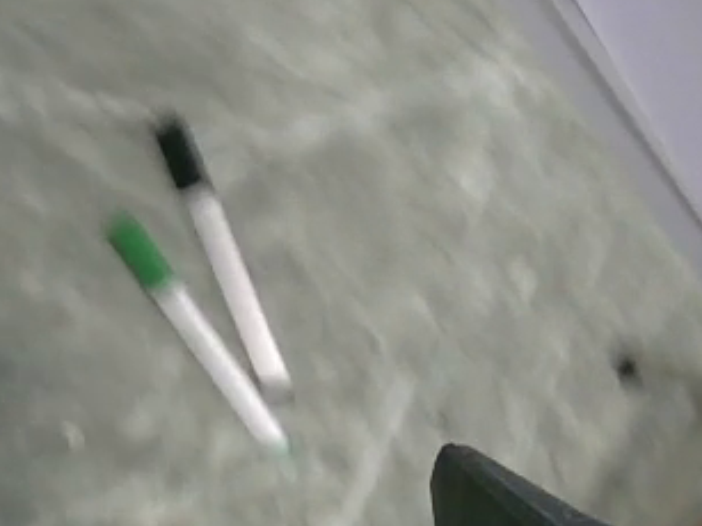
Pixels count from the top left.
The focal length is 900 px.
How far do you reckon pixel (547, 325) is from pixel (474, 234) (centimetres)?
Answer:
7.8 centimeters.
How far do you reckon pixel (74, 44) is from pixel (696, 181) (centimetres)?
Answer:
39.0 centimeters.
How far do you reckon pixel (442, 44) is from pixel (174, 229) (centimetres)?
Answer:
16.4 centimeters.
what is distance of pixel (696, 181) to the camera
Give it in centimetres.
Answer:
56.5 centimeters.
distance camera pixel (74, 44)
Give it in centimetres.
Answer:
31.2 centimeters.
Range to pixel (136, 216) (centimetres)?
Answer:
33.2 centimeters.
Need depth of pixel (474, 234) from the camera. Give it in centimetres.
Answer:
45.4 centimeters.
Please compare pixel (174, 229) and pixel (547, 325) and say which is nearer to the camera.
Answer:
Pixel (174, 229).
